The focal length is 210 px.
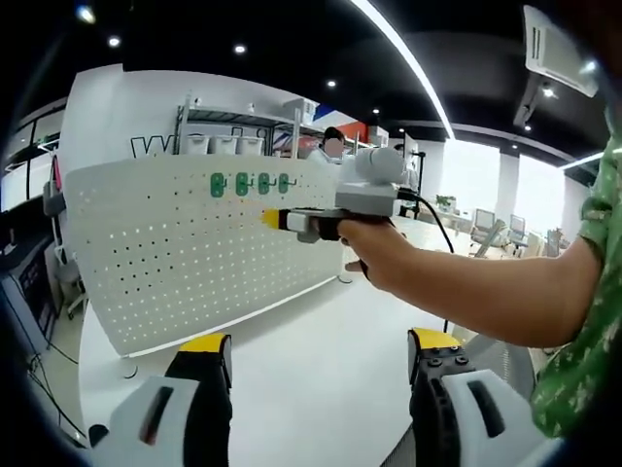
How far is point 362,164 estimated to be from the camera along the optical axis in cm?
19.4

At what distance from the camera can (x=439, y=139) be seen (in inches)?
173.99

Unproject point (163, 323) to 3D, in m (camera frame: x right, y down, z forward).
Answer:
(-0.304, 0.170, 0.301)

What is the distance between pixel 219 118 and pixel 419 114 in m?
4.429

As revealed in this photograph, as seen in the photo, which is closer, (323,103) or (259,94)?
(259,94)

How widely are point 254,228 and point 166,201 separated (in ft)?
0.628

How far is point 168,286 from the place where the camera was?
0.302m

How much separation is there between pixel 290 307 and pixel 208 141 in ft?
7.211

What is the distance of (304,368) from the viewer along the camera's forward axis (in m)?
0.338

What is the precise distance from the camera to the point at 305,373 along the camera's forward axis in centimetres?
32.6

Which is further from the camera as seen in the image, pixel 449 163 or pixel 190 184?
pixel 449 163

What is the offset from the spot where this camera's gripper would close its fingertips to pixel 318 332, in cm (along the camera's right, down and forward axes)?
(0.7, 16.6, 31.7)

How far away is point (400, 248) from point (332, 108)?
4473 millimetres

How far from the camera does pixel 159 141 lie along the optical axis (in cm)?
173.5

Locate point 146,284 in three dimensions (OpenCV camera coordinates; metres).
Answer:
(-0.302, 0.082, 0.266)

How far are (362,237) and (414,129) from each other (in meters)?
5.979

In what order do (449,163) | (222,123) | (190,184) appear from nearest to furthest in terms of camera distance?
1. (190,184)
2. (222,123)
3. (449,163)

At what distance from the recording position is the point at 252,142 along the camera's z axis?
214.4 centimetres

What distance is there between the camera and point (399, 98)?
3295 mm

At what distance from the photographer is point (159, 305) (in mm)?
291

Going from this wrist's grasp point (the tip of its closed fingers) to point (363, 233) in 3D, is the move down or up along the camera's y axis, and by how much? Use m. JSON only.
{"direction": "up", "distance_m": 0.056}

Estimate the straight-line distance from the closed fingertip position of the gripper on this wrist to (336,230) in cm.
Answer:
12.2

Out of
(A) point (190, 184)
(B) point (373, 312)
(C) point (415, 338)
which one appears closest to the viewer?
(C) point (415, 338)

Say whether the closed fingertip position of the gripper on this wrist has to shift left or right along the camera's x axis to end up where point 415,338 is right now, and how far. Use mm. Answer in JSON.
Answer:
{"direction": "right", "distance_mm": 55}

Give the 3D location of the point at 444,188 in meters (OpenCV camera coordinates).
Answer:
(3.393, -1.322, 4.553)

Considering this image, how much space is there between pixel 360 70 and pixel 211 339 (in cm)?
374.7

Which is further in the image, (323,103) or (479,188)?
(479,188)
